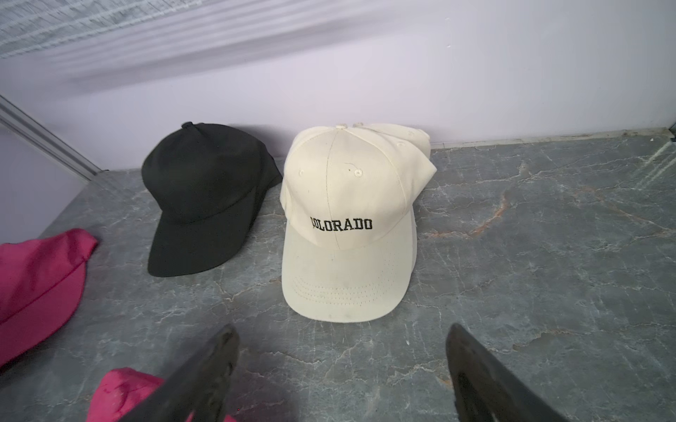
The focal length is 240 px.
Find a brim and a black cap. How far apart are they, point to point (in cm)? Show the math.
Brim: pixel (339, 286), depth: about 27.7 cm
Black cap: pixel (210, 172), depth: about 33.4 cm
Gap in the image plane: about 22.5 cm
Depth gap = 33.4 - 27.7 = 5.7 cm
Total distance = sqrt(gap in the image plane^2 + depth gap^2) = sqrt(22.5^2 + 5.7^2) = 23.2 cm
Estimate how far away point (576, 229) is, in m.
0.278
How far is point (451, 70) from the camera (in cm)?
32.2
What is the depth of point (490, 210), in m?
0.314
